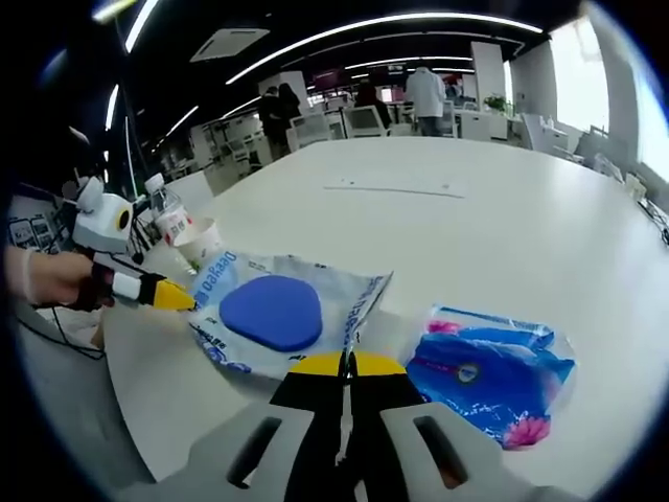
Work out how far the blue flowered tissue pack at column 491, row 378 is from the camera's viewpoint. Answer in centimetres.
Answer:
11.1
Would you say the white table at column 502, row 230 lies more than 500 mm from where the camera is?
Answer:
no
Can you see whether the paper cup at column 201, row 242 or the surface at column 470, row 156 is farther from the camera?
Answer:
surface at column 470, row 156
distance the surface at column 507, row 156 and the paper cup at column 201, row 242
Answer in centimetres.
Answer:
82.2
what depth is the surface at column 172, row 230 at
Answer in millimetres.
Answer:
260
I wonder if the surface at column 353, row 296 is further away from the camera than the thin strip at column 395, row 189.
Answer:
no
